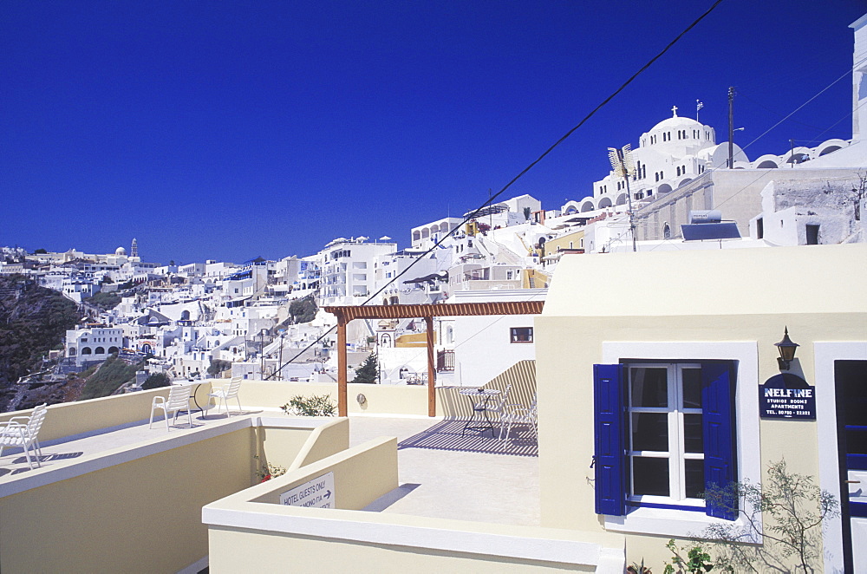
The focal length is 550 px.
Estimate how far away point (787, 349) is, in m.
3.740
